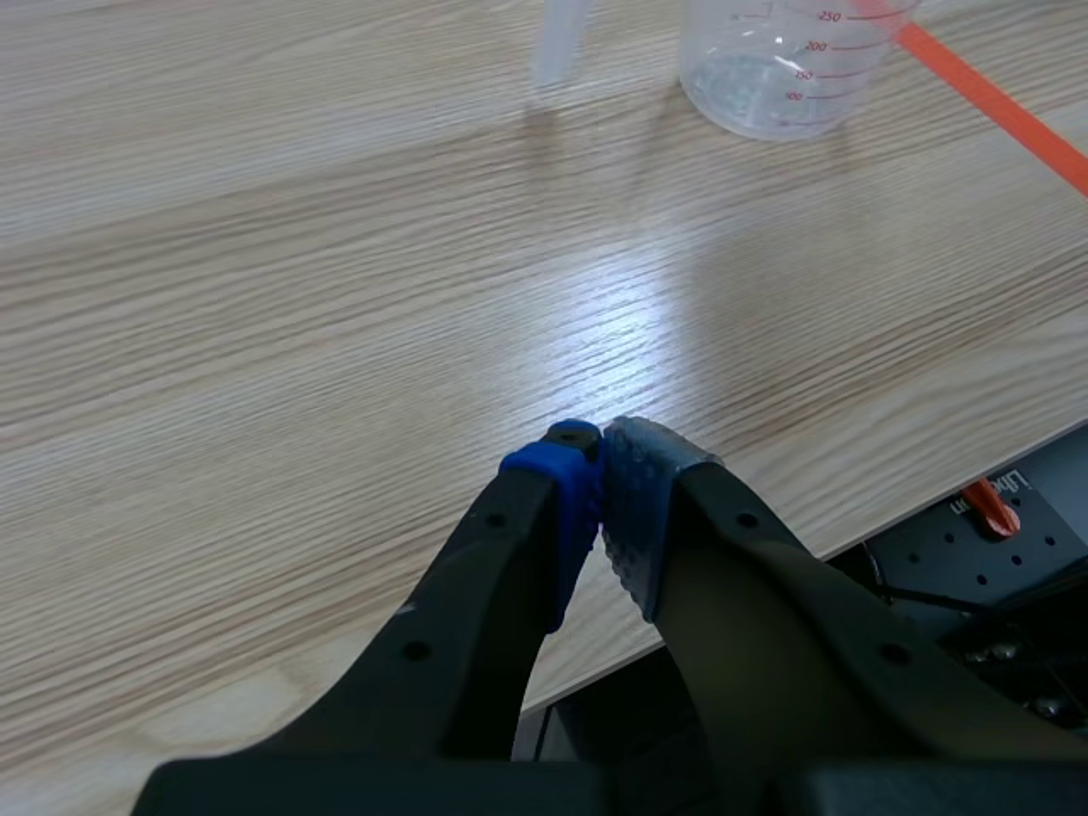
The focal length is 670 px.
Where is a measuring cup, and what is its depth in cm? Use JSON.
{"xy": [772, 68], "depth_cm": 23.3}
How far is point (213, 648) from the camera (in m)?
0.162
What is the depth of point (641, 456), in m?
0.105
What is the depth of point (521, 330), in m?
0.216
